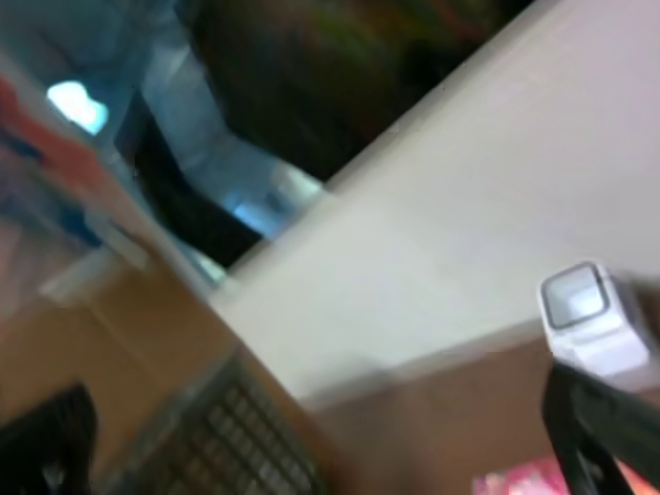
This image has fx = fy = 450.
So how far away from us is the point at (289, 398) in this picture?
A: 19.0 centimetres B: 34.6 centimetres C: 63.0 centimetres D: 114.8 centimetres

D

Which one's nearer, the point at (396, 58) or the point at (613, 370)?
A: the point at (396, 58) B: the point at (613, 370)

B

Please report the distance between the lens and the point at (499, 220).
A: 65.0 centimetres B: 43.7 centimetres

A

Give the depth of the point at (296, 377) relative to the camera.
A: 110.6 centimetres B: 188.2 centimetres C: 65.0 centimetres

A

